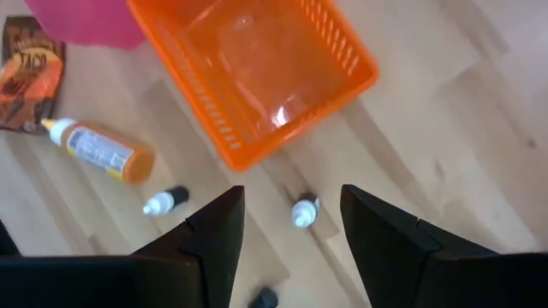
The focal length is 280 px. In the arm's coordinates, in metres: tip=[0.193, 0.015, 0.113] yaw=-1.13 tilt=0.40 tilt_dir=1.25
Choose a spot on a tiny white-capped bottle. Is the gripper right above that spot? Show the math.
Tiny white-capped bottle: pixel (303, 210)
Going straight down, the gripper lands at: (330, 161)
Error right in the picture ≈ -0.013 m
Error up in the picture ≈ -0.030 m
Picture right, in the arm's axes = (cos(yaw), sin(yaw)) = (cos(-1.13), sin(-1.13)) = (0.427, -0.904)
Picture up, in the arm's axes = (-sin(yaw), cos(yaw)) = (0.904, 0.427)
Move = error right * picture right + error up * picture up = -0.013 * (0.427, -0.904) + (-0.030) * (0.904, 0.427) = (-0.033, -0.001) m
New position = tip + move = (0.193, 0.015) + (-0.033, -0.001) = (0.160, 0.014) m
Distance to move = sqrt((-0.033)^2 + (-0.001)^2) = 0.033 m
Lined up (within 0.02 m)? 0.033 >= 0.02, so no
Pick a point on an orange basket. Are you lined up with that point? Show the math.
Orange basket: pixel (257, 60)
Going straight down, the gripper lands at: (330, 161)
Error right in the picture ≈ -0.060 m
Error up in the picture ≈ 0.084 m
Picture right, in the arm's axes = (cos(yaw), sin(yaw)) = (cos(-1.13), sin(-1.13)) = (0.427, -0.904)
Picture up, in the arm's axes = (-sin(yaw), cos(yaw)) = (0.904, 0.427)
Move = error right * picture right + error up * picture up = -0.060 * (0.427, -0.904) + 0.084 * (0.904, 0.427) = (0.050, 0.090) m
New position = tip + move = (0.193, 0.015) + (0.050, 0.090) = (0.243, 0.105) m
Distance to move = sqrt(0.050^2 + 0.090^2) = 0.103 m
Lined up (within 0.02 m)? 0.103 >= 0.02, so no
